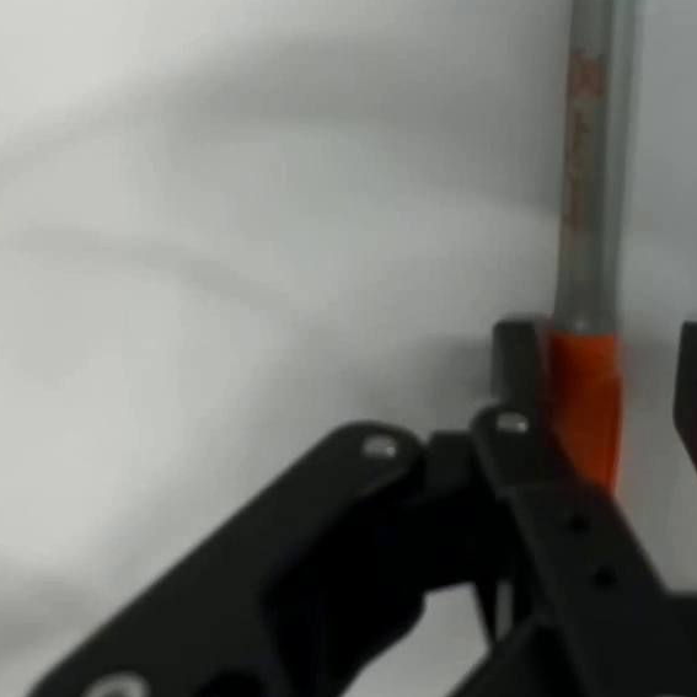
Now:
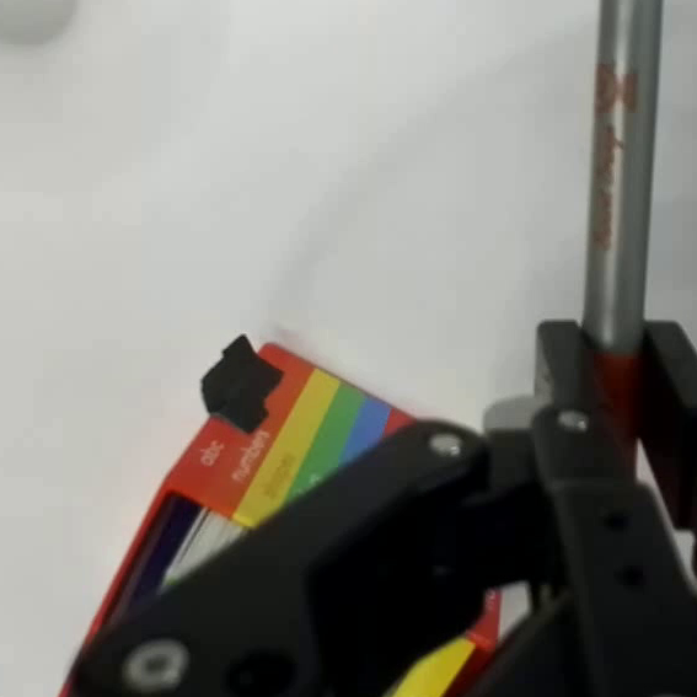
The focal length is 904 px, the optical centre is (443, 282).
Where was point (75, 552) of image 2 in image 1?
out of view
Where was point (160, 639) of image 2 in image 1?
on the gripper
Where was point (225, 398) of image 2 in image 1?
out of view
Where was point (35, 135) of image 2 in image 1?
out of view
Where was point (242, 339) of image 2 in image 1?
out of view
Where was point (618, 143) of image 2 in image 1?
moved
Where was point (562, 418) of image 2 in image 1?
on the gripper
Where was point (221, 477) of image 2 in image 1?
out of view
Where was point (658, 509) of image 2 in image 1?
on the gripper
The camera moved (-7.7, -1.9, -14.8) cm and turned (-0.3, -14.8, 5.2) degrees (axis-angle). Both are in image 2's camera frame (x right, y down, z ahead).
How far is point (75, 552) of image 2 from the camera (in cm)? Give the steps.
In image 1: out of view, so can't triangulate
Estimated depth ≈ 38.5 cm
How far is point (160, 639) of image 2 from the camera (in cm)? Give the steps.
In image 1: it moves with the camera, so can't triangulate
Estimated depth ≈ 8.7 cm
